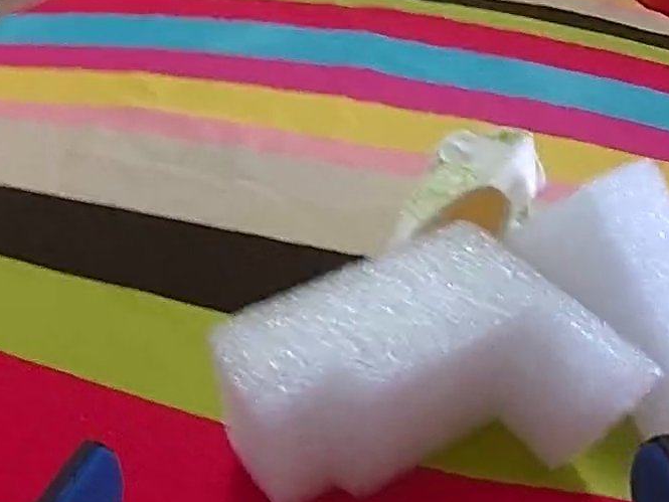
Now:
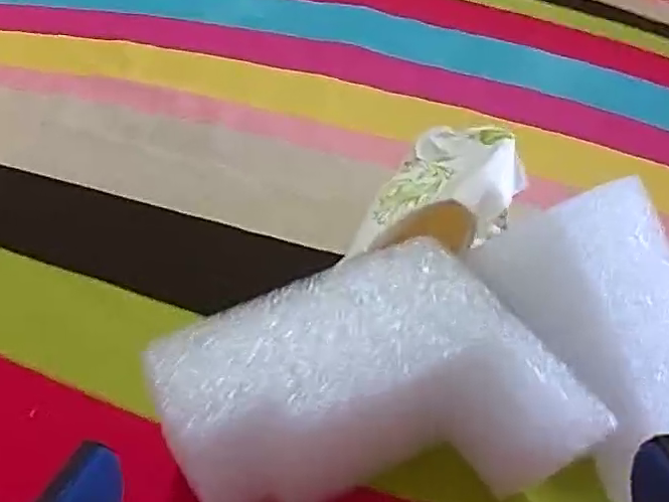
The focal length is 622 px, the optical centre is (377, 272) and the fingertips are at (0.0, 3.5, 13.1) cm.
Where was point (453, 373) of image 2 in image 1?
[506, 339]
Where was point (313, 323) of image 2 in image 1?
[371, 299]
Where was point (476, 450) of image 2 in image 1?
[526, 420]
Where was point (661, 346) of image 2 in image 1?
out of view
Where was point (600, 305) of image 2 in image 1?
[632, 274]
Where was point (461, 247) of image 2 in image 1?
[498, 230]
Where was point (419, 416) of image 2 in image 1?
[474, 386]
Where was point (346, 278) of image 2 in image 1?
[396, 259]
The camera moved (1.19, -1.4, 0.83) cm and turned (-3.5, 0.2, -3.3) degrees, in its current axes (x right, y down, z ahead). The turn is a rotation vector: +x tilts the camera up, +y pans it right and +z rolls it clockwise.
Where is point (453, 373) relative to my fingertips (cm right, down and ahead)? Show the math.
In image 1: (506, 339)
Lens distortion: small
Corrected for the turn = (506, 339) rotated by (3.5, -0.2, 3.3) degrees = (500, 308)
Parallax in y = 308 - 373 = -65 px
Pixels from centre = 308 - 272 = 36 px
Depth = (focal length · move down - pixels from centre · move ahead) / parallax = (622 · (-1.4) - 36 · 0.83) / (-65) = (-870.8 - 29.88) / (-65) = -900.68 / (-65) = 13.9 cm
Right of the camera = (x - centre x) · depth / focal length = (453 - 377) · 13.9 / 622 = 1.7 cm
Down from the camera = (y - centre y) · depth / focal length = (373 - 272) · 13.9 / 622 = 2.3 cm
Offset = (right, down, depth) - fingertips = (1.7, 2.3, 13.9) - (0.0, 3.5, 13.1) = (1.7, -1.2, 0.8) cm
Would the fingertips close on that exact spot? maybe
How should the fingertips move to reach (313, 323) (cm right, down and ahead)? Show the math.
In image 1: (371, 299)
Lens distortion: small
Corrected for the turn = (371, 299) rotated by (3.5, -0.2, 3.3) degrees = (368, 261)
Parallax in y = 261 - 323 = -62 px
Pixels from centre = 261 - 272 = -11 px
Depth = (focal length · move down - pixels from centre · move ahead) / parallax = (622 · (-1.4) - (-11) · 0.83) / (-62) = (-870.8 - (-9.13)) / (-62) = -861.67 / (-62) = 13.9 cm
Right of the camera = (x - centre x) · depth / focal length = (313 - 377) · 13.9 / 622 = -1.4 cm
Down from the camera = (y - centre y) · depth / focal length = (323 - 272) · 13.9 / 622 = 1.1 cm
Offset = (right, down, depth) - fingertips = (-1.4, 1.1, 13.9) - (0.0, 3.5, 13.1) = (-1.4, -2.4, 0.8) cm
Would the fingertips close on that exact spot? no
